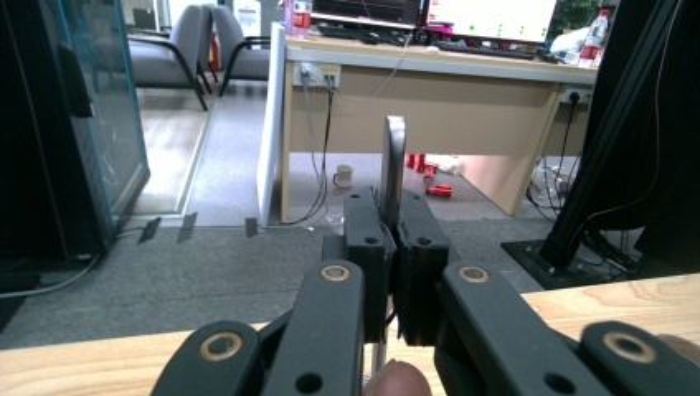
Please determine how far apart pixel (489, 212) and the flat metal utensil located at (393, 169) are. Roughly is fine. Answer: Looks like 75 in.
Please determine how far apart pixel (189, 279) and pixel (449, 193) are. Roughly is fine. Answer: Looks like 54 in.
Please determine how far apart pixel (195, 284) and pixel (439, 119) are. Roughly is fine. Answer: Looks like 44 in.
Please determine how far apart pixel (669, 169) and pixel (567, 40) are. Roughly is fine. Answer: Looks like 37 in.
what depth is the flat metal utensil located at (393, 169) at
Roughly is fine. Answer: 4 in.
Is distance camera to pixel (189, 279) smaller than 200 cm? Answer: Yep.
